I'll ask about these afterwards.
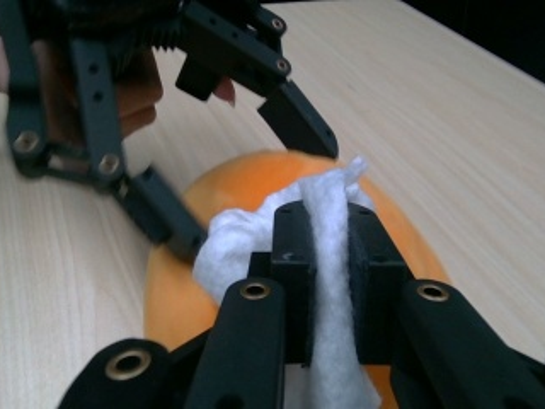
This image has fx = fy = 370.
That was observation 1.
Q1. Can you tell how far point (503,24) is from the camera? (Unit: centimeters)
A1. 138.9

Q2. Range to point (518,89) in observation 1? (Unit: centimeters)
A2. 43.1

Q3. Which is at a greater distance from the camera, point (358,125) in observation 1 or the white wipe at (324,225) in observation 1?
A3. point (358,125) in observation 1

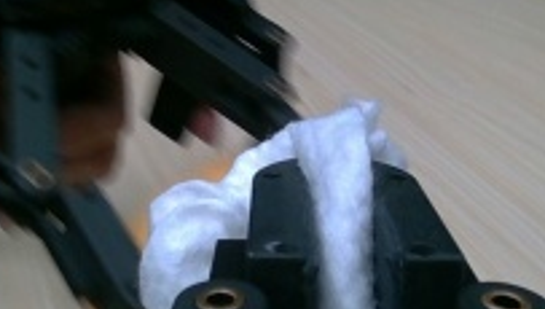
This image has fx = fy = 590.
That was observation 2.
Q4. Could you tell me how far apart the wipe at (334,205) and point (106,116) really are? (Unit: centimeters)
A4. 13.4

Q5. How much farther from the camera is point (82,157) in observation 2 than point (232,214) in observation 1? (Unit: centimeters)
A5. 10.5

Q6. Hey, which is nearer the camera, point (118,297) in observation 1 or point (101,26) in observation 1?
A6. point (101,26) in observation 1

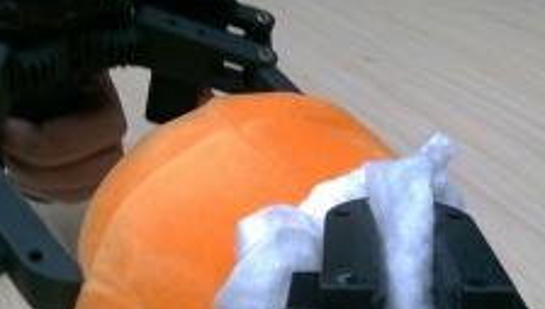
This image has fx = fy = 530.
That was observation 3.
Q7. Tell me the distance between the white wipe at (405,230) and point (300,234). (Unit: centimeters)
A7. 1.9

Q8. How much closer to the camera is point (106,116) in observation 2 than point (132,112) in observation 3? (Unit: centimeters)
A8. 19.9

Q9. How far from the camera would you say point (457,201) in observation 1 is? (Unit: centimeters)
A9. 28.3

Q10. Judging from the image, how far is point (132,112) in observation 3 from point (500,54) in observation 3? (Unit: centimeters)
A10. 29.3

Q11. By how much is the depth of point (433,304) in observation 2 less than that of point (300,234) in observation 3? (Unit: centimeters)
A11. 2.2

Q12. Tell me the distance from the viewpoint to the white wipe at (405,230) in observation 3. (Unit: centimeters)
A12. 8.9

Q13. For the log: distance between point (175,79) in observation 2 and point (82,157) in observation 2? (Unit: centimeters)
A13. 4.7

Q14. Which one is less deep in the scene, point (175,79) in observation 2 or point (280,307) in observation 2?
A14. point (280,307) in observation 2

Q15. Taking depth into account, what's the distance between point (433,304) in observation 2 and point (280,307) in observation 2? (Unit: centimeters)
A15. 1.9

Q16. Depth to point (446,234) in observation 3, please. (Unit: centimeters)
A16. 8.4

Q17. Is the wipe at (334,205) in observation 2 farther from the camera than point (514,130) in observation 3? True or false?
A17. False.

